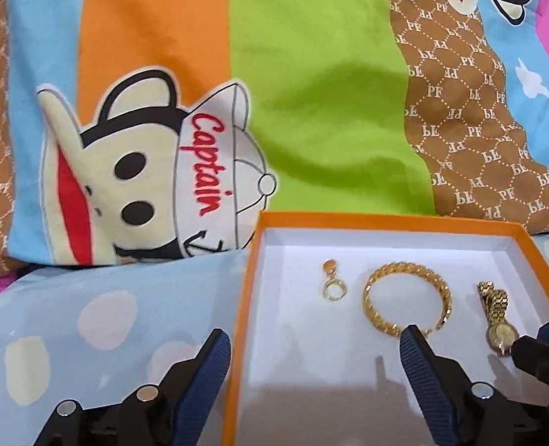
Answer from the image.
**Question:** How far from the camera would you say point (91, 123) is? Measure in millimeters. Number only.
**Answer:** 196

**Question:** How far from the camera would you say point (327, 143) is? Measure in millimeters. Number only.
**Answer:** 240

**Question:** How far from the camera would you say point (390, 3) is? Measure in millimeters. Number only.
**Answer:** 220

